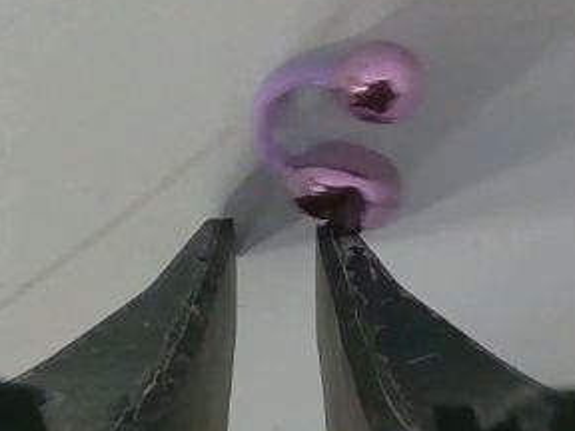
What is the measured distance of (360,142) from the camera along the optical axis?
142 mm

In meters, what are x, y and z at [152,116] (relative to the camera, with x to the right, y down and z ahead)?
(-0.022, -0.016, 0.137)

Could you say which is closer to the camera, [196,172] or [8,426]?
[8,426]

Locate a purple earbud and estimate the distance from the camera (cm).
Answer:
(338, 132), 14.1 cm

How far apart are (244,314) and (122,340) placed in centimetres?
7.2

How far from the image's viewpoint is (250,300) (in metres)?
0.161

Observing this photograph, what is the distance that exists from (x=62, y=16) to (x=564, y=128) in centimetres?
8.3

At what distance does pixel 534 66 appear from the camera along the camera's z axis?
5.36 inches

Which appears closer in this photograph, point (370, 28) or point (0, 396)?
point (0, 396)

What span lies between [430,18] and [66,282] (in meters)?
0.079

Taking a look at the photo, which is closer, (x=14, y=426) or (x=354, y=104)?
(x=14, y=426)

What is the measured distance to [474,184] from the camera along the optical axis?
0.149 m

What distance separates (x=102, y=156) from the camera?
0.140m

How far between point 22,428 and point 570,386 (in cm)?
16.0

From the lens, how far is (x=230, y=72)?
0.436 feet

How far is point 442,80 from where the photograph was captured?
137mm

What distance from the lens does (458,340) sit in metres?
0.093

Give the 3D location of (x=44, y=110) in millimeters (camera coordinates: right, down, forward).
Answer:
(-38, -17, 135)
